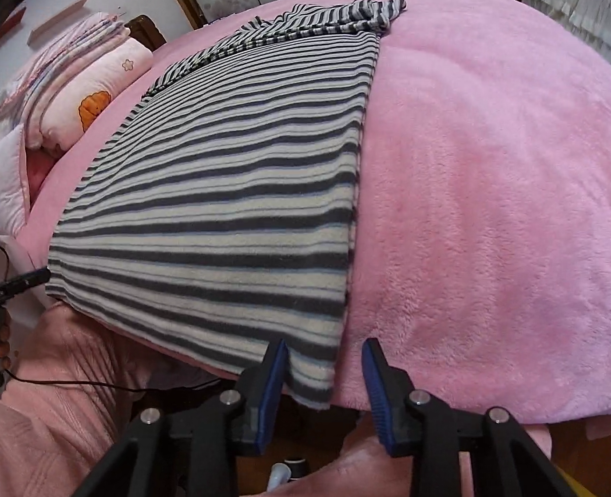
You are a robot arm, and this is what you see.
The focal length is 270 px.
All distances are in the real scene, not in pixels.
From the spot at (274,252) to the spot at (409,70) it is 17 cm.
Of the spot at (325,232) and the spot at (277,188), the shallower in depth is the spot at (325,232).
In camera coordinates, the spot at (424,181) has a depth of 11 cm.
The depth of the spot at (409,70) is 16 cm.
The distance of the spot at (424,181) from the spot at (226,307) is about 11 cm.
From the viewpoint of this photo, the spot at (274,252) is 12 cm away.
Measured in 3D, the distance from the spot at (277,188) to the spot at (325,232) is 4 cm.
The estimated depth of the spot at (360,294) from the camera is 11 cm.
